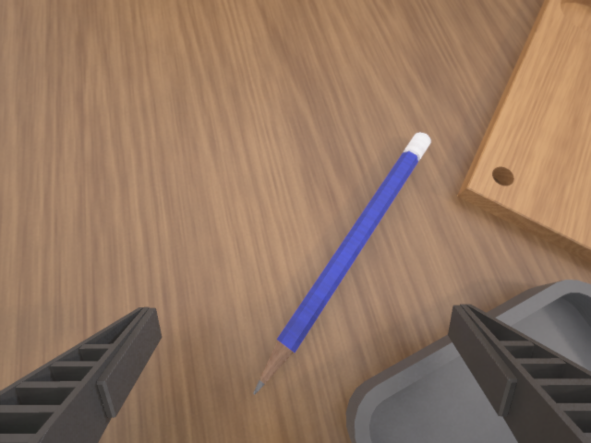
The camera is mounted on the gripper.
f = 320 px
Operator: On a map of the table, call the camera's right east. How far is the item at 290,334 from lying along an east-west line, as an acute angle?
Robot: 55 degrees
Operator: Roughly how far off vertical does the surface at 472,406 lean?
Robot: 90 degrees
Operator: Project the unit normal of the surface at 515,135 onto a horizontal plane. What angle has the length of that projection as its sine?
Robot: 0 degrees
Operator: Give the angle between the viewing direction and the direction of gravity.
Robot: 21 degrees
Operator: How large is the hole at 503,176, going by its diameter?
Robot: 0.9 centimetres
